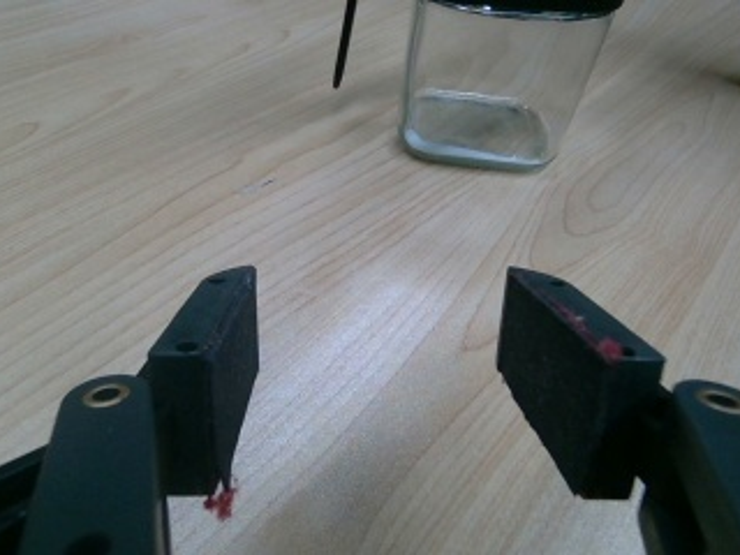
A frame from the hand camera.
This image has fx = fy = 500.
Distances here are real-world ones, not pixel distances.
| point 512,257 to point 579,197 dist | 0.053 m |
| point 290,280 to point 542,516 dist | 0.102 m |
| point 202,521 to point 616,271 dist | 0.160 m |
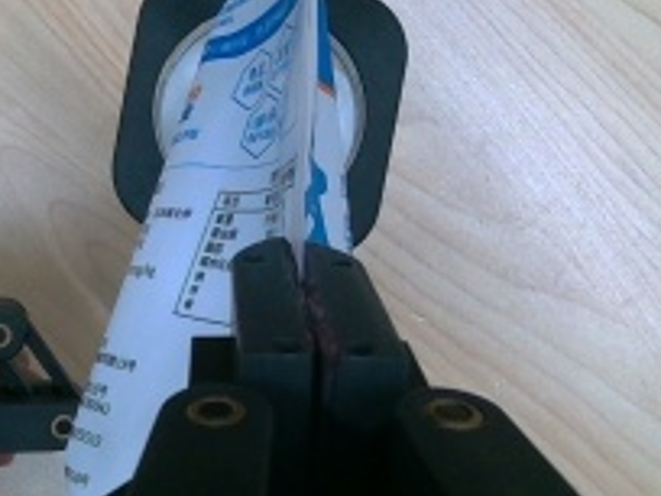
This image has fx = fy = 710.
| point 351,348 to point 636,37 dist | 0.255 m |
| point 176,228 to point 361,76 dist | 0.071 m |
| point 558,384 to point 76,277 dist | 0.192 m |
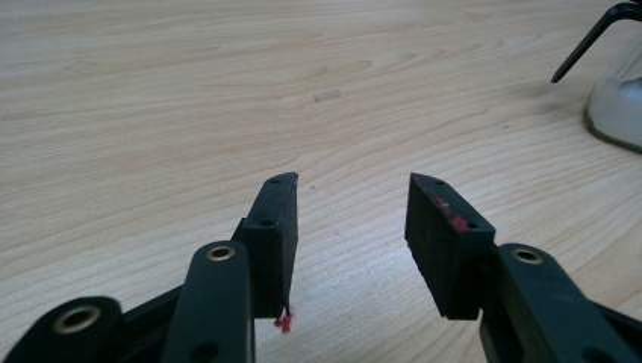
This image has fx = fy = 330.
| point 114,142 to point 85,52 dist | 0.122 m |
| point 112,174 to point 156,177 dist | 0.023 m |
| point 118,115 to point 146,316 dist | 0.186 m |
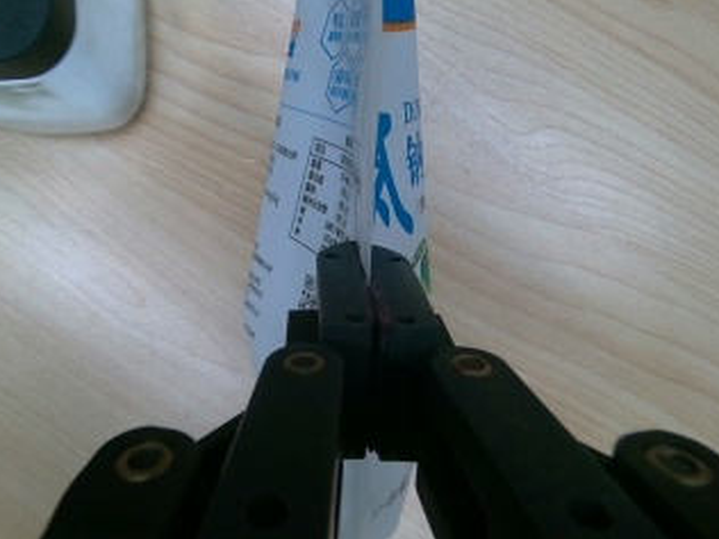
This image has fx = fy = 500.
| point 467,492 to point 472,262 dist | 0.157 m |
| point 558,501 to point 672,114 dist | 0.221 m |
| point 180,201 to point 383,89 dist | 0.122 m |
